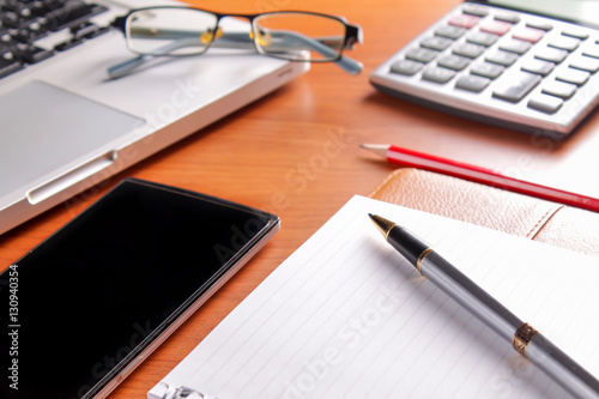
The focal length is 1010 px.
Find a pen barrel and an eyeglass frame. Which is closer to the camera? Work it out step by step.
Pen barrel: pixel (470, 296), depth ≈ 39.3 cm
Eyeglass frame: pixel (254, 37), depth ≈ 54.6 cm
Compare the depths: 39.3 < 54.6
Answer: pen barrel
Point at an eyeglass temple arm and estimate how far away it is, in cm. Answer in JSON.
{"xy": [320, 49], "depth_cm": 54.5}
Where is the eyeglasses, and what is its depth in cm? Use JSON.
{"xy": [237, 35], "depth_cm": 55.6}
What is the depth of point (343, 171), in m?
0.49
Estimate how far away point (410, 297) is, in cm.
40.4
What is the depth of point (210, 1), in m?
0.67
